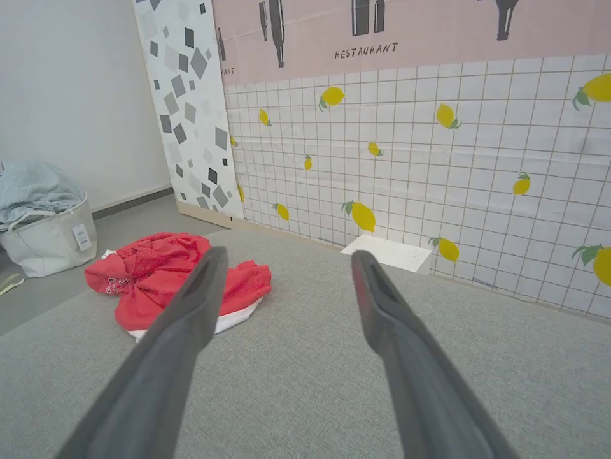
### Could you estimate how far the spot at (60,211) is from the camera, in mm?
1225 mm

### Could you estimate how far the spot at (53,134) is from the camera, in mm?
1522 mm

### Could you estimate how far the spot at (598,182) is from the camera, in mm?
658 mm

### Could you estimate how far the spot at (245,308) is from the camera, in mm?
346 mm

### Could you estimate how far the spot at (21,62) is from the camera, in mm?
1354 mm

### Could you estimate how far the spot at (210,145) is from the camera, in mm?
1336 mm

